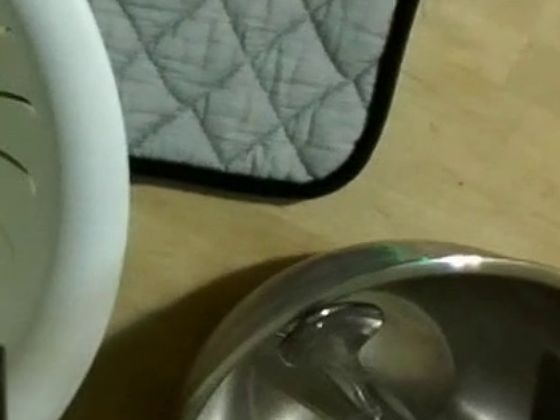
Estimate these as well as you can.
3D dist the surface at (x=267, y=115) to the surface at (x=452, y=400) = 0.163 m
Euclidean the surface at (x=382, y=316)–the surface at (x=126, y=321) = 0.121 m
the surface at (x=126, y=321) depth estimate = 0.470 m
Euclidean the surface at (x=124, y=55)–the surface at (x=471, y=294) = 0.178 m
